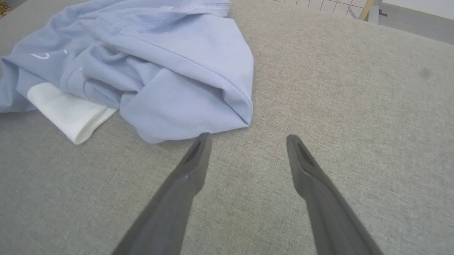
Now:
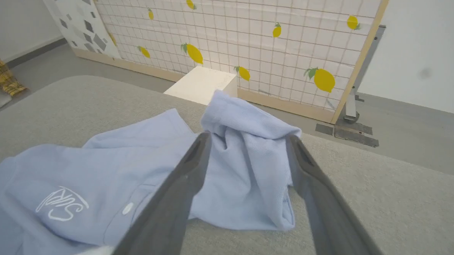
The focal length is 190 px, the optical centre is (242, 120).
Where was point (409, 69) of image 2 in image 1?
out of view
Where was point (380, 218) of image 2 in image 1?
[411, 72]
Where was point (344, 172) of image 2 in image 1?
[377, 39]
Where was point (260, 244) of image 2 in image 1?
[297, 87]
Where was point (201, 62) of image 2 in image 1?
out of view
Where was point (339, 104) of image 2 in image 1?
[362, 13]
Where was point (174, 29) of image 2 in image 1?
out of view
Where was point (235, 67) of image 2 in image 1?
out of view
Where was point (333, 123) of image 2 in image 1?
hidden
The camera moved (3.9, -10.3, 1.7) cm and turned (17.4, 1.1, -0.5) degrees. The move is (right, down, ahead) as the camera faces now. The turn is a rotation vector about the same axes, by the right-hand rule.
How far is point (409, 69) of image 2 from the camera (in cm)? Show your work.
Same point in image 1: out of view, so can't triangulate
Depth by eye ≈ 73.2 cm
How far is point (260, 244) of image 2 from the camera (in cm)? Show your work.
Same point in image 1: (297, 87)
Lens distortion: small
Corrected for the turn = (297, 87) rotated by (-17.4, -1.1, 0.5) degrees = (293, 146)
Shift in y = 146 - 244 = -98 px
Pixels from centre = 146 - 120 = 26 px
Depth = (focal length · move down - pixels from centre · move ahead) / shift = (190 · (-10.3) - 26 · 1.7) / (-98) = (-1957 - 44.2) / (-98) = -2001.2 / (-98) = 20.4 cm
